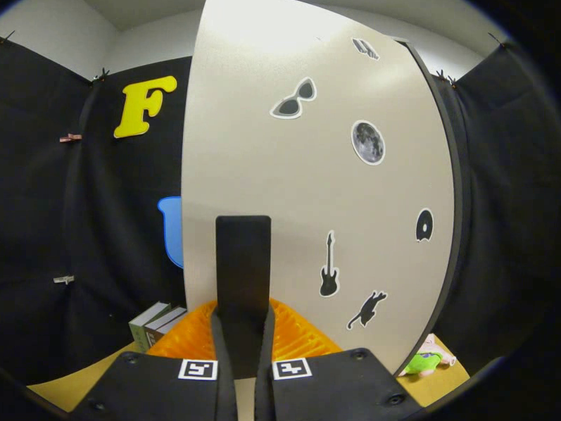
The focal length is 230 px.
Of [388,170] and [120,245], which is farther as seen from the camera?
[120,245]

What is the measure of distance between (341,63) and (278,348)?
0.219 m

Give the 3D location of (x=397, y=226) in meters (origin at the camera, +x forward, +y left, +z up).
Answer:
(0.149, -0.086, -0.014)

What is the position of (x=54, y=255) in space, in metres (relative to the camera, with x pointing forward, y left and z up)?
(0.550, 0.896, -0.234)

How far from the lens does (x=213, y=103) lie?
0.447 feet

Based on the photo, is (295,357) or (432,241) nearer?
(295,357)

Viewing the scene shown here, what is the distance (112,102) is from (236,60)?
1002mm

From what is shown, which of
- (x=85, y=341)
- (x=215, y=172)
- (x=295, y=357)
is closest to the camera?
(x=295, y=357)

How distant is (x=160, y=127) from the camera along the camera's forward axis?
2.325ft

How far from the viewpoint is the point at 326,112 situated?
143 mm

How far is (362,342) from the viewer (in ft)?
0.484

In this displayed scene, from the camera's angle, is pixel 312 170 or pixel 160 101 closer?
pixel 312 170

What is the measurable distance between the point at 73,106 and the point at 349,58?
121.8 centimetres

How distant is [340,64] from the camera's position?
0.144 meters

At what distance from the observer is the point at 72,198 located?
646 millimetres

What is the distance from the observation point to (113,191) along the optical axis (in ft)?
2.275

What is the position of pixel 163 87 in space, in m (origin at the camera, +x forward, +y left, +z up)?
(0.716, 0.466, 0.585)

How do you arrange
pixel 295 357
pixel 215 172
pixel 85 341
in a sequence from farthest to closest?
pixel 85 341, pixel 215 172, pixel 295 357

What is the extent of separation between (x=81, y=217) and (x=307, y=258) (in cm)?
98.4

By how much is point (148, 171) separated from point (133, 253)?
35.6cm

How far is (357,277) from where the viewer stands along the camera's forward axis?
14.6 cm

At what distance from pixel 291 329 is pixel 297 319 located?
0.011 m

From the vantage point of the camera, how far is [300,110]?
14.1 centimetres
